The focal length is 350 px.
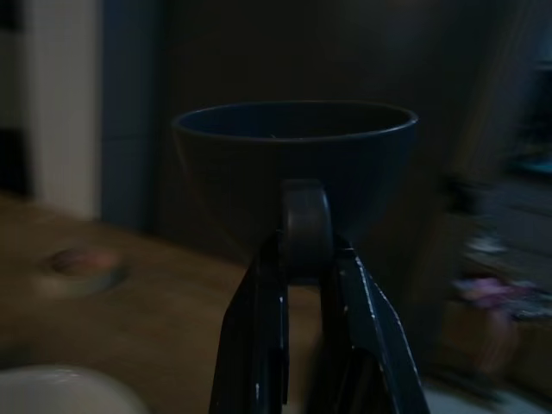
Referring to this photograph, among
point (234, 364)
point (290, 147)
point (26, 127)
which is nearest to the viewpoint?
point (234, 364)

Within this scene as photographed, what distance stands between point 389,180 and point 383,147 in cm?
1.6

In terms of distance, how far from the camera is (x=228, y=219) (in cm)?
12.0

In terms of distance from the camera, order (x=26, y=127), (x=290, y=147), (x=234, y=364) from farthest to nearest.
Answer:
(x=26, y=127) > (x=290, y=147) > (x=234, y=364)

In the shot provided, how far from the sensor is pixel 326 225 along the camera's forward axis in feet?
0.279

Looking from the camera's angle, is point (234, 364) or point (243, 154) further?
point (243, 154)

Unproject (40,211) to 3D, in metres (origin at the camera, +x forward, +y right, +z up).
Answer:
(0.776, -0.529, -0.015)

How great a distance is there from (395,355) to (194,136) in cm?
8.4

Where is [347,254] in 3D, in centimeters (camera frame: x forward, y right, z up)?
(9.2, 1.8, -1.3)

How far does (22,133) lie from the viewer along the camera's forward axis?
0.905m

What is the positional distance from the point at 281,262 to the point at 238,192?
0.032m

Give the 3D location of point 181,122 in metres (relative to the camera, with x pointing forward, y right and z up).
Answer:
(0.157, -0.043, 0.037)

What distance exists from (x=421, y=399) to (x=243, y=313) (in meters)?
0.037

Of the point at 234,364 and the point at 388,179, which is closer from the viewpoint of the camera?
the point at 234,364

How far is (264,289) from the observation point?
0.265 feet

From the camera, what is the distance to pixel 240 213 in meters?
0.115

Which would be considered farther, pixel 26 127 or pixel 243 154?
pixel 26 127

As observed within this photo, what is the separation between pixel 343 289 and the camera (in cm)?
7.7

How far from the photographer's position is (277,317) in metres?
0.075

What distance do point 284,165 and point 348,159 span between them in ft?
0.061

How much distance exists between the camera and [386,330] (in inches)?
2.75

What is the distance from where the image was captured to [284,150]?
100 millimetres
